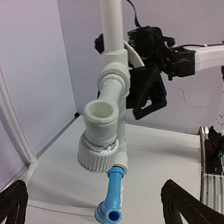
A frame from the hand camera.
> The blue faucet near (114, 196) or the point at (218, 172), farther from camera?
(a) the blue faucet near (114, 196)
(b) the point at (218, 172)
(b) the point at (218, 172)
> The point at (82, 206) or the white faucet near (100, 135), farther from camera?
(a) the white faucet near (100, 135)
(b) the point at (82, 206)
(b) the point at (82, 206)
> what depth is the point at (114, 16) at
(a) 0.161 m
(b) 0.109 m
(a) 0.161 m
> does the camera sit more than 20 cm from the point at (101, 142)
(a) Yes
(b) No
(b) No
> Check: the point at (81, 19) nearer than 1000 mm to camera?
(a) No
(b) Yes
(b) Yes
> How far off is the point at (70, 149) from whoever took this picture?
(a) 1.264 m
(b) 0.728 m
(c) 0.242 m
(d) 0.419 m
(b) 0.728 m
